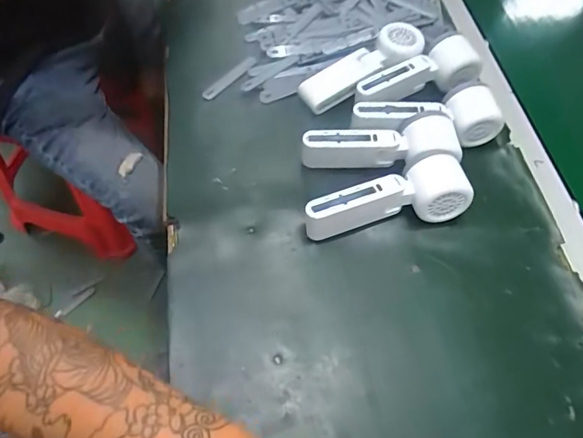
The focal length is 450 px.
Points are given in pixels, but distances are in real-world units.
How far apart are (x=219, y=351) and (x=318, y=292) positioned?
0.352ft

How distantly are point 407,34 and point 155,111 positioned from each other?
2.090 feet

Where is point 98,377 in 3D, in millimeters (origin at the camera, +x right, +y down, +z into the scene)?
(-132, 109, 309)

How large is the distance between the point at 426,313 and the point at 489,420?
0.101 metres

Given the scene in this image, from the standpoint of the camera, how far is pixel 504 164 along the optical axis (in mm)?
518

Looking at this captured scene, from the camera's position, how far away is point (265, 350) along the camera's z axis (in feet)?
1.314

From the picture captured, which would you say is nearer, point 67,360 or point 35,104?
point 67,360

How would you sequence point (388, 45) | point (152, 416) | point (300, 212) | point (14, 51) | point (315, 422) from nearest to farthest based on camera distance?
point (152, 416) < point (315, 422) < point (300, 212) < point (388, 45) < point (14, 51)

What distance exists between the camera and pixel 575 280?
1.471 ft

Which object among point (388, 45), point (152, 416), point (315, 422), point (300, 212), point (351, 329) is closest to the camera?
point (152, 416)

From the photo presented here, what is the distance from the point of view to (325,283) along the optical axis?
0.439 metres

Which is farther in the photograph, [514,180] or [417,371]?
[514,180]

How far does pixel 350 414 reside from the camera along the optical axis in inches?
14.91

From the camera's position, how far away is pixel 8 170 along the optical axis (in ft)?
3.809

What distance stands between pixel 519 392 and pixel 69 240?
1.133 m

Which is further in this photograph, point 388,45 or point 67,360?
point 388,45

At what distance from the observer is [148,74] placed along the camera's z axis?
0.933m

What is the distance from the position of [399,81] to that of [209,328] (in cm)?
35.5

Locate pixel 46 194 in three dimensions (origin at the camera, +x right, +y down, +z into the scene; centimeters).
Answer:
(-71.0, -7.0, 130.2)

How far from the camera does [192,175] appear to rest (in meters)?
0.480

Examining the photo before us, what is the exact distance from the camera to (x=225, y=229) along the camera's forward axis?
17.78 inches

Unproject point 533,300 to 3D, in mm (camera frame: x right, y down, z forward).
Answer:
(237, 80, 441)

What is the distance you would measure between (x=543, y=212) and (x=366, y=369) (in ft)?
0.879
